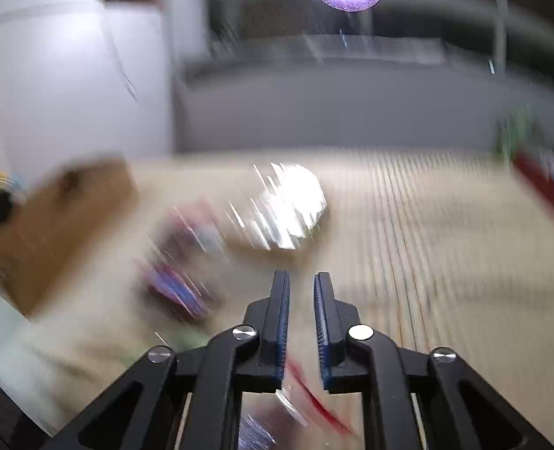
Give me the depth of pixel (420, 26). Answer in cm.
103.6 cm
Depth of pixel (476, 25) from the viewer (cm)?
92.0 cm
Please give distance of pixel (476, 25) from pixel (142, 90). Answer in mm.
1721 mm
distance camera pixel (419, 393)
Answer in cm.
6.1 cm
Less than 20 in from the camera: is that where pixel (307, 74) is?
no
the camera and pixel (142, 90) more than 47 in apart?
no
